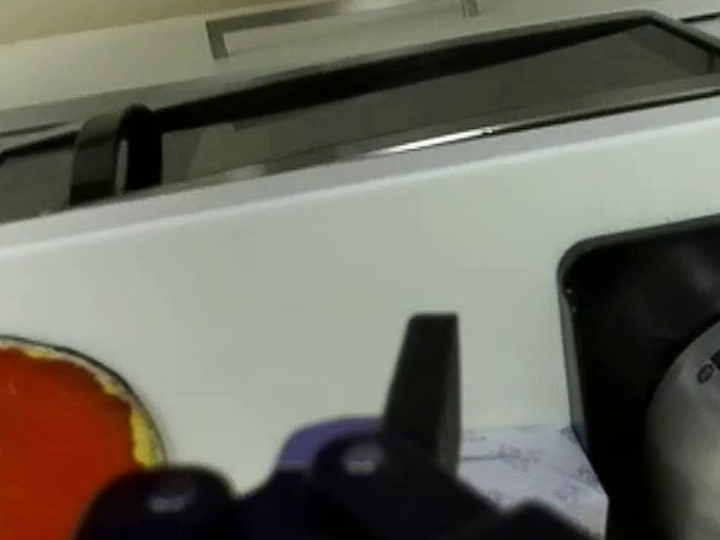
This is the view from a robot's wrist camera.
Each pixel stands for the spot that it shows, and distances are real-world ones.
The point at <552, 21> lies at a distance from the point at <318, 334> of about 47 centimetres.
The range from the camera to the point at <552, 21> is 88 centimetres.
The nearer to the camera, of the point at <439, 481> and the point at <669, 150>, is the point at <439, 481>.
Measured in 3D, the distance from the point at <439, 481> to the point at <15, 488> is 46 centimetres.
